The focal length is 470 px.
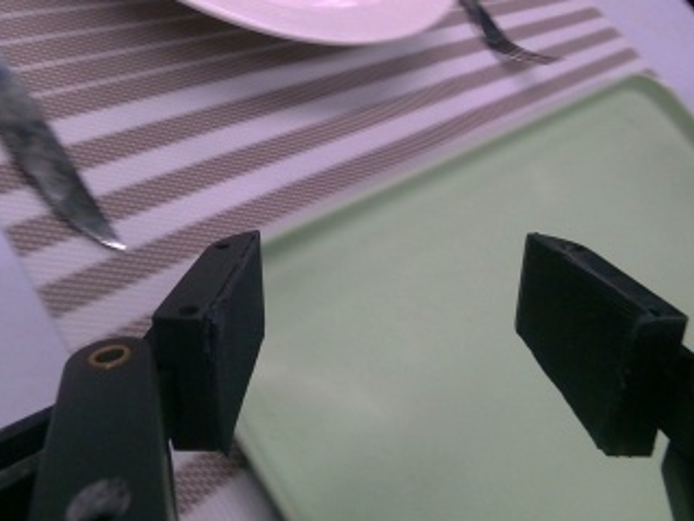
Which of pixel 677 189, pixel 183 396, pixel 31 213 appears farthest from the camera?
pixel 677 189

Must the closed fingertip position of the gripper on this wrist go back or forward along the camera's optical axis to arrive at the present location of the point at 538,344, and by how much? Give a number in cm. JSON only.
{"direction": "back", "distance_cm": 1.8}

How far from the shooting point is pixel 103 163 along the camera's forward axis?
0.17 m

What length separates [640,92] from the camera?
34.2 centimetres

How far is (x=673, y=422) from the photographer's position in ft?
0.23

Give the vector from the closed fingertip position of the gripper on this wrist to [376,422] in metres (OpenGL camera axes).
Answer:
(0.001, -0.054, -0.053)

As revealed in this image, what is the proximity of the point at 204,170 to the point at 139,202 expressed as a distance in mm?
29

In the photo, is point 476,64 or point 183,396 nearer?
point 183,396

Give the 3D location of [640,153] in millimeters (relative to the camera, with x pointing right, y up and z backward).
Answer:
(197, 72, -315)

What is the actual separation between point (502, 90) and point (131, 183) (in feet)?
0.74

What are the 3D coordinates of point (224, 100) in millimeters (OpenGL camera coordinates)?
(-53, 69, -204)

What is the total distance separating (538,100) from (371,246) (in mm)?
181

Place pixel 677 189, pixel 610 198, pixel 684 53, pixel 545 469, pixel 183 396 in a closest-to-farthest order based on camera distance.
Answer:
1. pixel 183 396
2. pixel 545 469
3. pixel 610 198
4. pixel 677 189
5. pixel 684 53

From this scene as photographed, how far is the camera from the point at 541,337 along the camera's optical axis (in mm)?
93

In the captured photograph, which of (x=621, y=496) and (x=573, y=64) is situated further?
(x=573, y=64)

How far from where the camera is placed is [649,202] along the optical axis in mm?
294

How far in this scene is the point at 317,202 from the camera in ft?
0.66

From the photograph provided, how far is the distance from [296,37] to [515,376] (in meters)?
0.16

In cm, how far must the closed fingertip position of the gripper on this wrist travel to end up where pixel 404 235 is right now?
9.5

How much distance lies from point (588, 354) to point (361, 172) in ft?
0.50

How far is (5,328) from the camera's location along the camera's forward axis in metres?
0.14

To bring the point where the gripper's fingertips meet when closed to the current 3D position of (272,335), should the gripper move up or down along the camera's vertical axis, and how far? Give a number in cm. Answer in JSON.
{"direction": "down", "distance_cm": 2.4}

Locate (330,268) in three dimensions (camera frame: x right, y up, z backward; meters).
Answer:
(-0.006, -0.003, -0.184)

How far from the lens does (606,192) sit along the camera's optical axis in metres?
0.28

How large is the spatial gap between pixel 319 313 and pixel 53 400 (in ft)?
0.28

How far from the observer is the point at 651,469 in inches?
8.01
